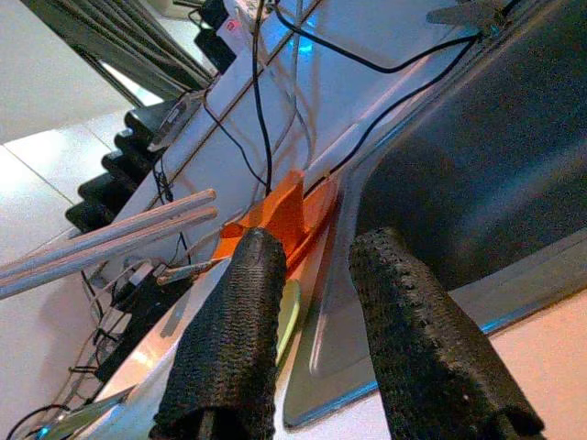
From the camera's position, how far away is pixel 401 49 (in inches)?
18.54

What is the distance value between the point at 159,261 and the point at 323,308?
582 mm

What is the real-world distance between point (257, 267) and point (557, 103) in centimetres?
42.3

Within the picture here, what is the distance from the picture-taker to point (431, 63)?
46.5 cm

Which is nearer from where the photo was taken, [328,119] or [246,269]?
[246,269]

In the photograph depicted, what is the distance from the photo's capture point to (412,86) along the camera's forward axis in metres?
0.483

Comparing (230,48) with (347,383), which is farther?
(230,48)

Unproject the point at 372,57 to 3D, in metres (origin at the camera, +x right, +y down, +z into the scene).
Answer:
(0.105, -0.207, 0.482)

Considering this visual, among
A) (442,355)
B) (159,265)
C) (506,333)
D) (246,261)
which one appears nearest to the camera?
(442,355)

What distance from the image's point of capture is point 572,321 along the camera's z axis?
0.371 ft

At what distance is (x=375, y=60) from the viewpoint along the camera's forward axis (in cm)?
48.3

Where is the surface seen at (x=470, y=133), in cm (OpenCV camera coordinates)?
(19.9, -9.1, 41.0)

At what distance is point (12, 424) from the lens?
680 mm

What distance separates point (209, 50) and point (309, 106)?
0.670ft

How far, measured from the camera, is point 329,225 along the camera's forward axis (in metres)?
0.411

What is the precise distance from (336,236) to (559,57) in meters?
0.279

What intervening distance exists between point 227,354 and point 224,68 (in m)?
0.599

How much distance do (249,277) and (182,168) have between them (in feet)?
1.954

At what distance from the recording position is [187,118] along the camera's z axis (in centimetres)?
58.4

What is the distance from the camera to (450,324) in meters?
0.064

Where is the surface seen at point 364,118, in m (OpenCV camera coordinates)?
(0.101, -0.137, 0.522)

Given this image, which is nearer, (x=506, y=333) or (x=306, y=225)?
(x=506, y=333)

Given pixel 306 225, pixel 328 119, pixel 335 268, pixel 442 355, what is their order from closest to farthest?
pixel 442 355 < pixel 335 268 < pixel 306 225 < pixel 328 119
